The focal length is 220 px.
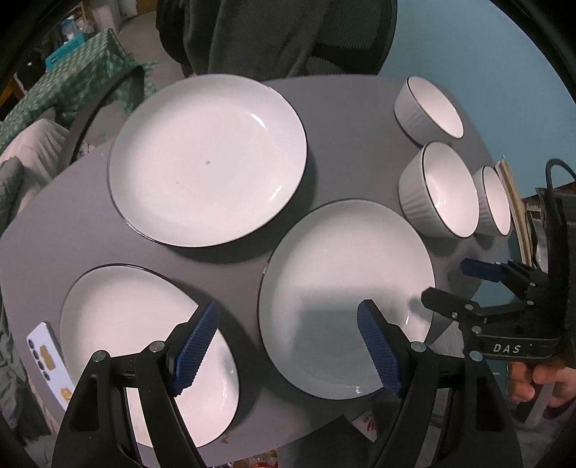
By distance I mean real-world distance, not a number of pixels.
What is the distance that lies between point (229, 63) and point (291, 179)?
0.903 feet

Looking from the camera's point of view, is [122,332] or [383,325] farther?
[122,332]

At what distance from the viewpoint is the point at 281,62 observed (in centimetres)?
27.9

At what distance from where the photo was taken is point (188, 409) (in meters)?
0.124

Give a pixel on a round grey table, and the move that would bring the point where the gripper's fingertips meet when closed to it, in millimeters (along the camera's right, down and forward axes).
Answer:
(342, 143), offset (54, -132, 65)

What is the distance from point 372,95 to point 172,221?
273 millimetres

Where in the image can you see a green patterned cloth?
[79,79]

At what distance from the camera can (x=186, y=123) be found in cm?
15.9

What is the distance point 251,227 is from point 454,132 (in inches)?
13.10

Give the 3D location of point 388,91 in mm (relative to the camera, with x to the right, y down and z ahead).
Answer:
(145, -216, 236)

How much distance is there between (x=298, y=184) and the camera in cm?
16.8

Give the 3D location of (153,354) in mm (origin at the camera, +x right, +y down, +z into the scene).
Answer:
(-49, 41, 63)

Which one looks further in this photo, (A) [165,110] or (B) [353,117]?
(B) [353,117]

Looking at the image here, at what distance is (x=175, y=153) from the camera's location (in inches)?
6.14

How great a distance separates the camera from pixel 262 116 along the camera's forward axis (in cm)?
17.1

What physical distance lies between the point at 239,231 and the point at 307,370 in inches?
4.62

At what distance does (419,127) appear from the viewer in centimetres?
21.0

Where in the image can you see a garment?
(273, 36)

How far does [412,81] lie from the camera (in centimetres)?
22.2
